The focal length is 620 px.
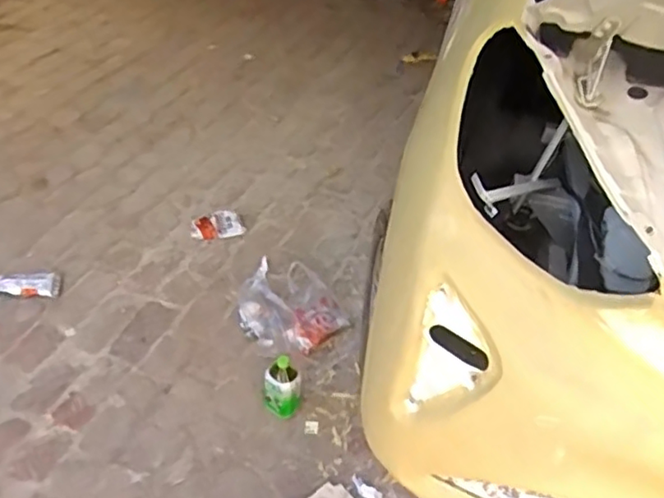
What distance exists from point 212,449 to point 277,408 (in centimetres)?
19.4

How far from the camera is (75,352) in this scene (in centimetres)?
176.4

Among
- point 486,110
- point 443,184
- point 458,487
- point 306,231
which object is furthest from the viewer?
point 306,231

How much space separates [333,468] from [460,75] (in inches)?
39.62

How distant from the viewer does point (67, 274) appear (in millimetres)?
1992

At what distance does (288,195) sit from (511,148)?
97.8cm

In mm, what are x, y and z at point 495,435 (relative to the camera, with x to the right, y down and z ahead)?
(281, 323, 1068)

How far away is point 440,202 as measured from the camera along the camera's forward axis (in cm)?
107.2

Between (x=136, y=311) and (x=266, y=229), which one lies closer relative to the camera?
(x=136, y=311)

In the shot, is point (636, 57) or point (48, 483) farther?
point (48, 483)

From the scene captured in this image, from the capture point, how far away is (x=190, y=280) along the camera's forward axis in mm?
1990

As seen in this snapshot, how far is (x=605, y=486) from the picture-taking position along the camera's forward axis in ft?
3.391

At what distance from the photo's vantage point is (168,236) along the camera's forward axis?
83.93 inches

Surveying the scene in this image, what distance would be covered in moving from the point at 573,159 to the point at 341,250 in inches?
36.29

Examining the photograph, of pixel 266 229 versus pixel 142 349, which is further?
pixel 266 229

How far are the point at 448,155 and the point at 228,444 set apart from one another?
3.151 ft

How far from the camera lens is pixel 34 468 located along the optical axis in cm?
152.2

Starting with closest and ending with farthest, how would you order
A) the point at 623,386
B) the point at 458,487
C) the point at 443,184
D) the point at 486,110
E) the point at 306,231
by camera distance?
the point at 623,386 → the point at 443,184 → the point at 458,487 → the point at 486,110 → the point at 306,231

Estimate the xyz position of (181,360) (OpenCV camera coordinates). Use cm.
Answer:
(-44.1, 32.5, 181.0)

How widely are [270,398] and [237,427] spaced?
0.408 feet

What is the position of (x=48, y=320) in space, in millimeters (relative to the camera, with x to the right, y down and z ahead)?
(-844, 214, 1841)

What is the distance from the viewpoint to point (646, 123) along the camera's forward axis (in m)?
1.054

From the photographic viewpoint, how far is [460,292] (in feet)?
3.368
